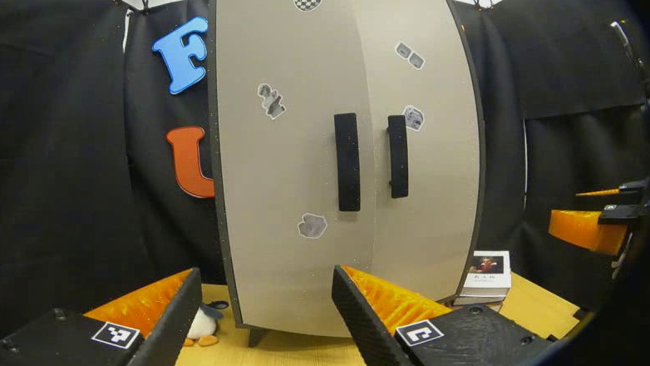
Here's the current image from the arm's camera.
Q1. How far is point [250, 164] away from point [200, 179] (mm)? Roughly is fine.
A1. about 699 mm

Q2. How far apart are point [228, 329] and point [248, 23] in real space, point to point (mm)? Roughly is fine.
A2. about 812 mm

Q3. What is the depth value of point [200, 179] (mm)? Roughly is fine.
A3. about 973 mm

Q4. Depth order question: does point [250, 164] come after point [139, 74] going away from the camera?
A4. no

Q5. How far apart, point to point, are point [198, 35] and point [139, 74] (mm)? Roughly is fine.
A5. about 321 mm

